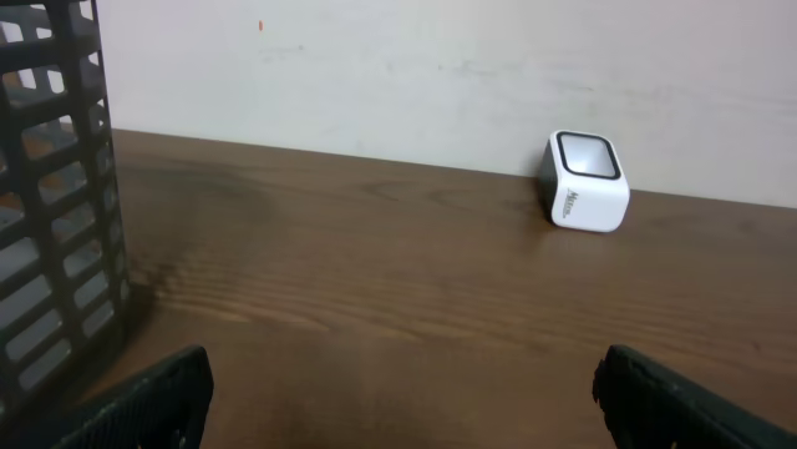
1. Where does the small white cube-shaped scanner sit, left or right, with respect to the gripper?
right
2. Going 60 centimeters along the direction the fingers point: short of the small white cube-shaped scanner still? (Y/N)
N.
